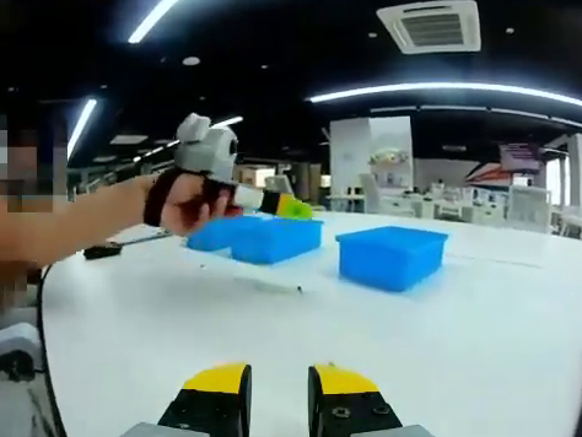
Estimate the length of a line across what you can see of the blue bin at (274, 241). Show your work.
Physical size ≈ 17.5 cm
Edges: (233, 241), (321, 241)
Size in pixels = 321 - 233 = 88 px
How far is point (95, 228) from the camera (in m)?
0.250
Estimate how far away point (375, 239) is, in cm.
41.4
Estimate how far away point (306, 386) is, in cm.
15.4
